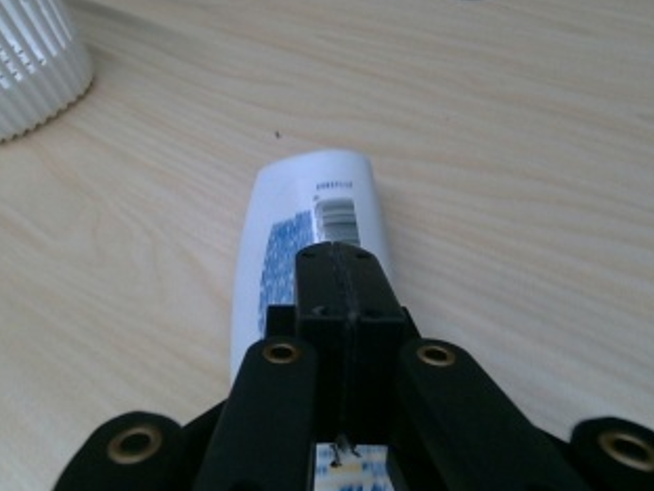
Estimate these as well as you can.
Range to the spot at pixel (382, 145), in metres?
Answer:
~0.232 metres.
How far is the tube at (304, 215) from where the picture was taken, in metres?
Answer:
~0.168 metres.
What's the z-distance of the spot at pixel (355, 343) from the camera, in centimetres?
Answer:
~7.6 centimetres.
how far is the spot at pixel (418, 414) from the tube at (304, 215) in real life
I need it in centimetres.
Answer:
~11.2 centimetres.
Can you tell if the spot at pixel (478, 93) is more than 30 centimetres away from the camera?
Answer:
No.
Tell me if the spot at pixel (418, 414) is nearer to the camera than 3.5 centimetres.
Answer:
No.
